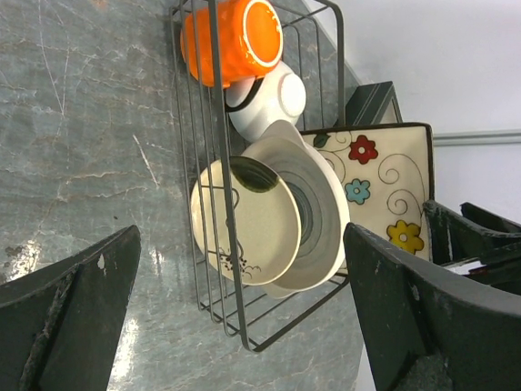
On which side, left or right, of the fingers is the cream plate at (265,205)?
Right

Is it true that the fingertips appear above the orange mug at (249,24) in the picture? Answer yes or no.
No

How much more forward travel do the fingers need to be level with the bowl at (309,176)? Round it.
About 7 in

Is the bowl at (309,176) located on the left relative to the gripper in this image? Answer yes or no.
No

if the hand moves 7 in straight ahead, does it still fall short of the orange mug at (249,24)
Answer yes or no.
Yes

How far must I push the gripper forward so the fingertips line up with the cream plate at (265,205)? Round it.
About 6 in

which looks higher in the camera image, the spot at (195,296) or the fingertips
The fingertips

